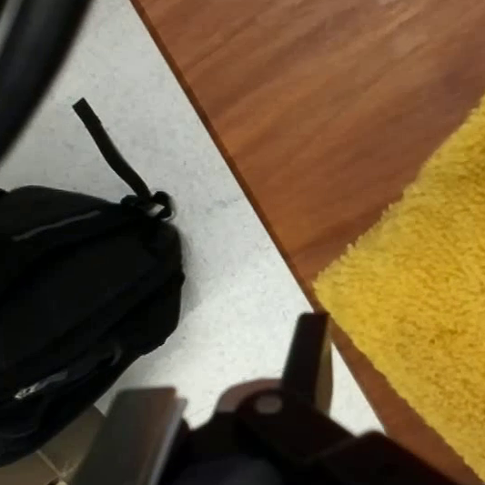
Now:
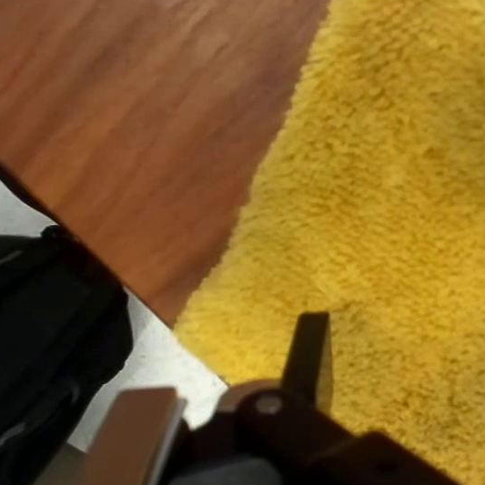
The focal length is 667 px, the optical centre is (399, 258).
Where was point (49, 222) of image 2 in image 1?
[129, 191]
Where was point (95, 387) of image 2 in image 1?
[135, 355]
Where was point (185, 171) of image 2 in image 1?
[356, 146]
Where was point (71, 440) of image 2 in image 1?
[97, 402]
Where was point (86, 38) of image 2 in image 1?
[304, 16]
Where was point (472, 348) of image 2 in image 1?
out of view
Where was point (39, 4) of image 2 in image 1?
out of view
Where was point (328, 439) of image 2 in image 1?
on the gripper
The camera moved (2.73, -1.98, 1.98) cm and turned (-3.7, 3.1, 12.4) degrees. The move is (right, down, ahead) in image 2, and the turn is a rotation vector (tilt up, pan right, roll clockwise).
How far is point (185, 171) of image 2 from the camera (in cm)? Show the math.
Same point in image 1: (356, 146)
Lens distortion: small
Without the rotation = (356, 146) rotated by (3.7, -3.1, -12.4) degrees = (291, 117)
Parallax in x = 291 - 185 = 106 px
Pixels from centre = 291 - 399 = -108 px
Depth = (focal length · move right - pixels from centre · move ahead) / parallax = (667 · 2.73 - (-108) · 1.98) / 106 = (1820.91 - (-213.84)) / 106 = 2034.75 / 106 = 19.2 cm
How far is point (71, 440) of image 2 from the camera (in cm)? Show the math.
Same point in image 1: (97, 402)
Lens distortion: small
Without the rotation = (97, 402) rotated by (3.7, -3.1, -12.4) degrees = (92, 426)
Parallax in x = 92 - 71 = 21 px
Pixels from centre = 92 - 399 = -307 px
Depth = (focal length · move right - pixels from centre · move ahead) / parallax = (667 · 2.73 - (-307) · 1.98) / 21 = (1820.91 - (-607.86)) / 21 = 2428.77 / 21 = 115.7 cm
